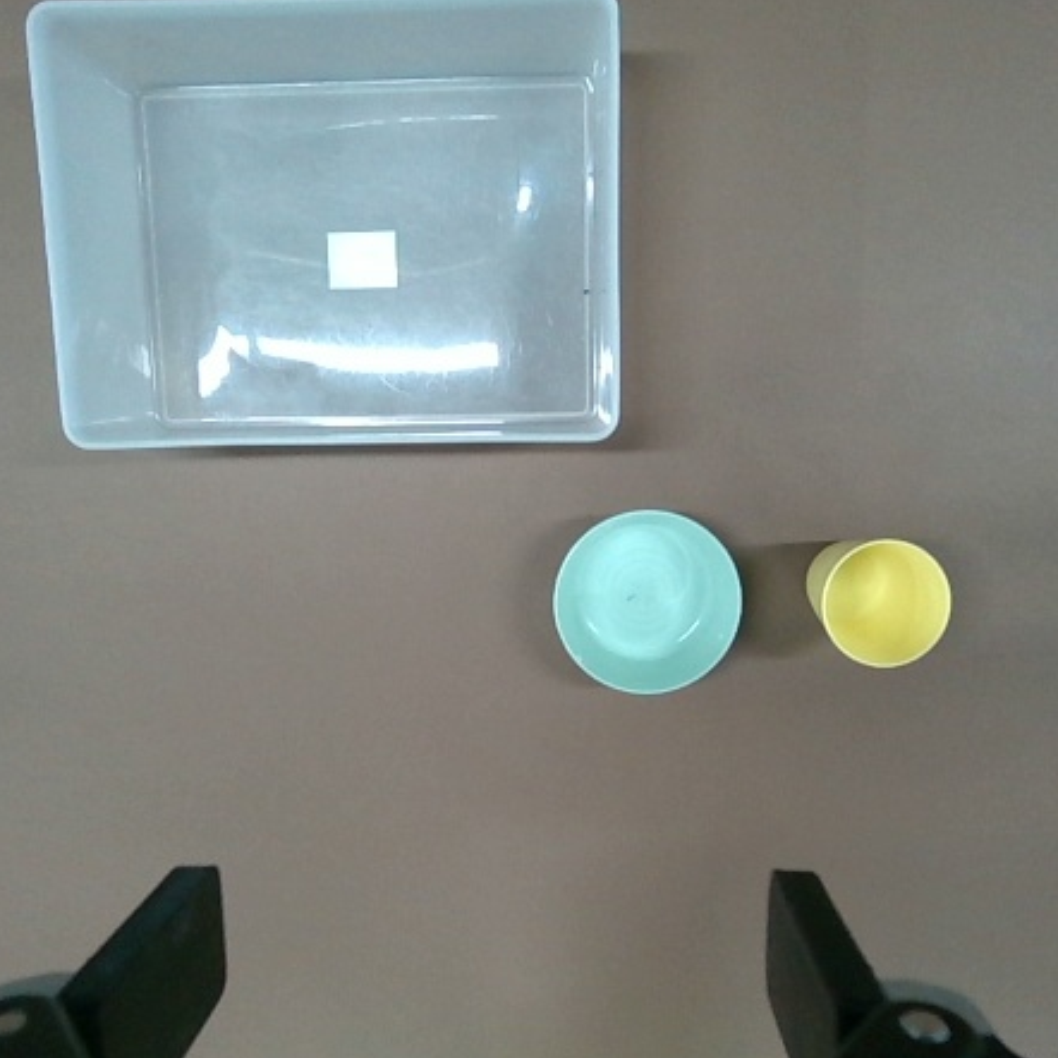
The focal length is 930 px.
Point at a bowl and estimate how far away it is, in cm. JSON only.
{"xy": [645, 602], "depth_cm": 62.6}
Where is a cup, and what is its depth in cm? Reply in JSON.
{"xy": [882, 602], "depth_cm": 60.0}
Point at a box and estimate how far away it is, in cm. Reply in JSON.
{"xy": [331, 219], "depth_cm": 60.4}
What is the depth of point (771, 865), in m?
0.65
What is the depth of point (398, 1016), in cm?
67.7
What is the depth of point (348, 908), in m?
0.67
